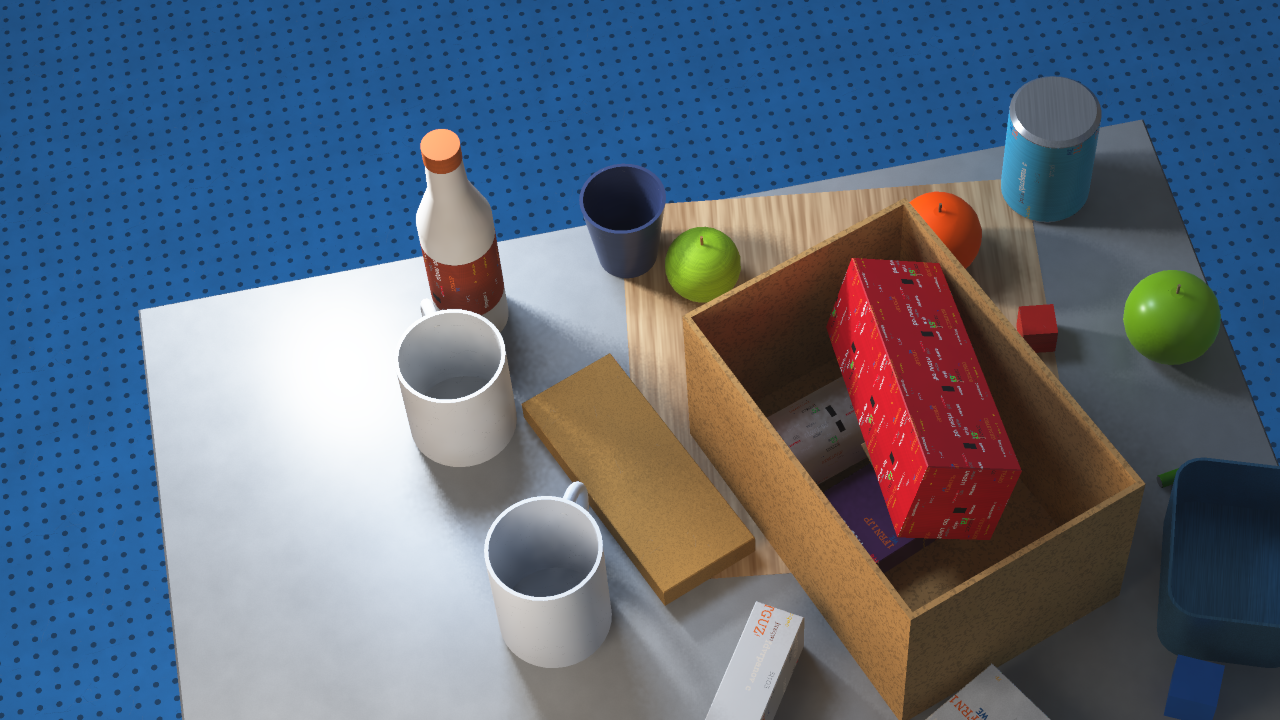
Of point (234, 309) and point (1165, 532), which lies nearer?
point (1165, 532)

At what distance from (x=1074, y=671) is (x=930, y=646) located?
0.161 m

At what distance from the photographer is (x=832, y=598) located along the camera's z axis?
1883mm

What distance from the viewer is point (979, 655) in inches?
73.19

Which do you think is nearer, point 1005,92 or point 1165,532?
point 1165,532

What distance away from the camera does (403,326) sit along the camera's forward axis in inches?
82.45

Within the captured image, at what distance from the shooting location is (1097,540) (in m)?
1.815

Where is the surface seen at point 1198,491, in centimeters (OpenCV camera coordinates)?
(43.1, 10.2, 195.0)

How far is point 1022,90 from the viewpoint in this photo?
205.6 centimetres

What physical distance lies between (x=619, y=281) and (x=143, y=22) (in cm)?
137.8

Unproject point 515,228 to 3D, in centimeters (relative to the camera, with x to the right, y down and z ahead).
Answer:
(-15.1, -16.0, 306.8)

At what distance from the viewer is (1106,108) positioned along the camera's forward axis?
312.2 centimetres

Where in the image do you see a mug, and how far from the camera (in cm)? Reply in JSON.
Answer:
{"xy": [456, 370], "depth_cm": 205.2}

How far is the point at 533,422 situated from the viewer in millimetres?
2018

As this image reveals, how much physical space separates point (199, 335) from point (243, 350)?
4.2 centimetres

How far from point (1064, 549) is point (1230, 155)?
1.400 m

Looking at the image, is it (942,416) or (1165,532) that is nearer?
(942,416)

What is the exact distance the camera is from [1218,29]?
318.0 cm
